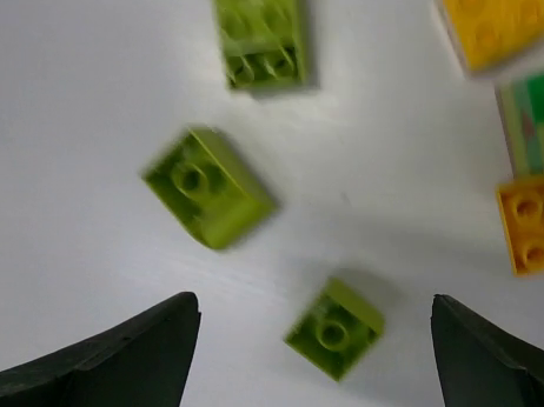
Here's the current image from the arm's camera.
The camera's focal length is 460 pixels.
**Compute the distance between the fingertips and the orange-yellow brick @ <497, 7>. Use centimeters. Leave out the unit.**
12.2

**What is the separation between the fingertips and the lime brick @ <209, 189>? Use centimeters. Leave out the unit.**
7.6

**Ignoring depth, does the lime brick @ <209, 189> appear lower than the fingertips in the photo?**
no

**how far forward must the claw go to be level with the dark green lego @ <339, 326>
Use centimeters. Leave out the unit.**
2.0

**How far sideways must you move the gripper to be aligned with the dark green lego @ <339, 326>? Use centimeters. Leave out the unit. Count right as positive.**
+1.0

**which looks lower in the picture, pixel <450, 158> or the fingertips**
the fingertips

